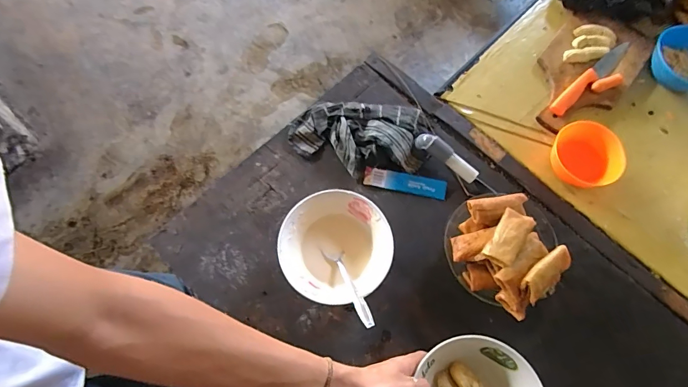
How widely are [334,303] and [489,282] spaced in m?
0.218

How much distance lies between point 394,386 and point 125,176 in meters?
1.482

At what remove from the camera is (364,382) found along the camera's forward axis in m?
0.413

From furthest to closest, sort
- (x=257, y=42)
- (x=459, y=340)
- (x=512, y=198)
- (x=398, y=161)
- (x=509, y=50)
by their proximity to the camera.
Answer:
(x=257, y=42), (x=509, y=50), (x=398, y=161), (x=512, y=198), (x=459, y=340)

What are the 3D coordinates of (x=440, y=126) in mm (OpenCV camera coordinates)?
(173, -120, 708)

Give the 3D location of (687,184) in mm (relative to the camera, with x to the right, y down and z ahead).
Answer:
(641, -17, 728)

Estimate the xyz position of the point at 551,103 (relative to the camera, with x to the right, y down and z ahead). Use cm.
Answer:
(38.4, -16.5, 72.7)

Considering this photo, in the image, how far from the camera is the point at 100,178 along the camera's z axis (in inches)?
62.01

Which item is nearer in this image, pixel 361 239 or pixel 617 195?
pixel 361 239

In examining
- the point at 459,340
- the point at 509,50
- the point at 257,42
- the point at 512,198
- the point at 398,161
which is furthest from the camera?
the point at 257,42

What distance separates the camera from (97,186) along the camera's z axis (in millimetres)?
1570

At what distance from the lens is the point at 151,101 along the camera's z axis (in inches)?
65.66

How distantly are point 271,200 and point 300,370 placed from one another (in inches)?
12.15

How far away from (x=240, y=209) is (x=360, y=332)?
0.868ft

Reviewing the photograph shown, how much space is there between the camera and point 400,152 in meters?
0.650

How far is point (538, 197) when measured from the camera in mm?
666

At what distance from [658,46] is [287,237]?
2.666 ft

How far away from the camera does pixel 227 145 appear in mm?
1572

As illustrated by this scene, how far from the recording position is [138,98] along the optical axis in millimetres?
1682

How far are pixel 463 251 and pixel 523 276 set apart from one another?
0.083 meters

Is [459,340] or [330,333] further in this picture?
[330,333]

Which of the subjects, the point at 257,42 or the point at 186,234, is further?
the point at 257,42

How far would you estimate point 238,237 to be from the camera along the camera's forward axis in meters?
0.615
